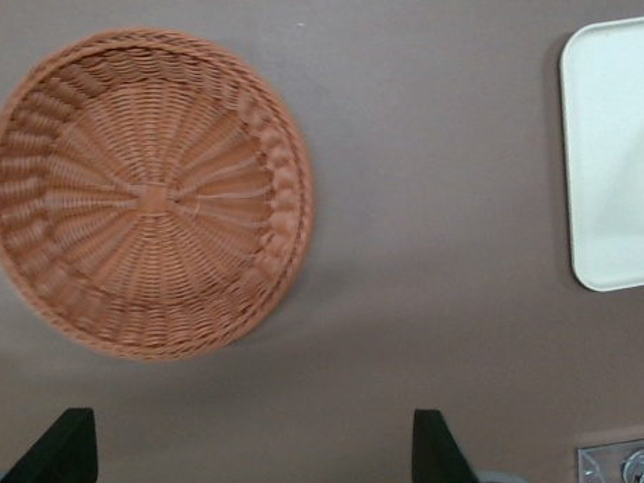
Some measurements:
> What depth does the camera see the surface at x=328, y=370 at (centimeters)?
56.5 centimeters
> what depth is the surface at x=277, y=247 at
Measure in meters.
0.504 meters
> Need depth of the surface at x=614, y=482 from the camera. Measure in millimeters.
605 millimeters
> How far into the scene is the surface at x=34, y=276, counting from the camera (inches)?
19.0 inches
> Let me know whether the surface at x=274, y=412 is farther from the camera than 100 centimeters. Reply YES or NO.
NO
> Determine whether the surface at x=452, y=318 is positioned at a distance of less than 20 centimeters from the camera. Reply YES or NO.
NO
